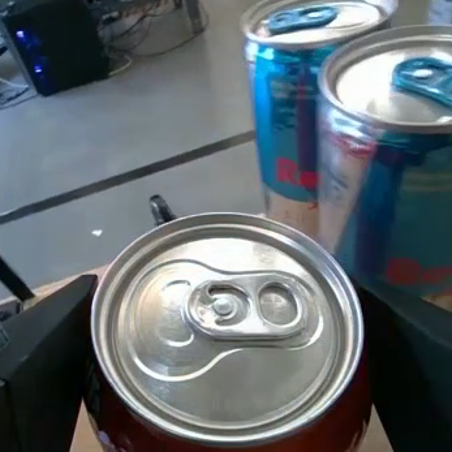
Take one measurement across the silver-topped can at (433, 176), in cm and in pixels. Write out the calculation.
Physical size ~ 8.1 cm
Opposite edges: (432, 293), (435, 26)
Apparent size = sqrt((435 - 432)**2 + (293 - 26)**2) = 267 px
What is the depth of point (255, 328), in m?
0.083
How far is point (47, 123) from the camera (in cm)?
241.9
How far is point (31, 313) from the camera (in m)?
0.082
